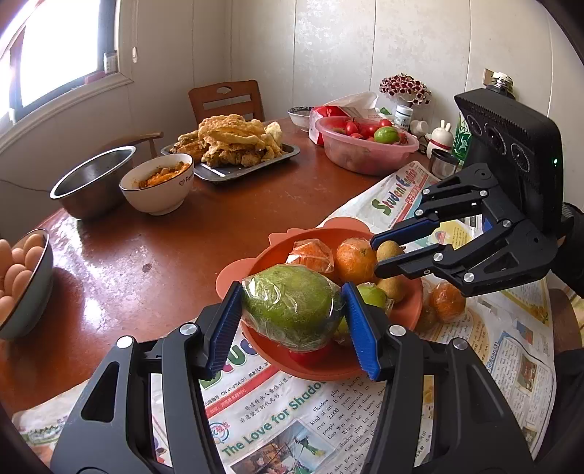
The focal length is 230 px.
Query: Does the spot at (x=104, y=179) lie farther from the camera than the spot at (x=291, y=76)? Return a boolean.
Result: False
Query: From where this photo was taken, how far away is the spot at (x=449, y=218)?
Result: 16.0 cm.
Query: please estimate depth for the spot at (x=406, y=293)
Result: 17.2 cm.
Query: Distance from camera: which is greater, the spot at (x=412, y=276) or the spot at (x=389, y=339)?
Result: The spot at (x=412, y=276).
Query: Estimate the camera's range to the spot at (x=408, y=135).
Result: 39.2 cm.
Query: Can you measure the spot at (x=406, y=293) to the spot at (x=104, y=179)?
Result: 40.1 cm.
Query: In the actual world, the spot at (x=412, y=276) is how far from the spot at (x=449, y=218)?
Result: 7.0 cm.
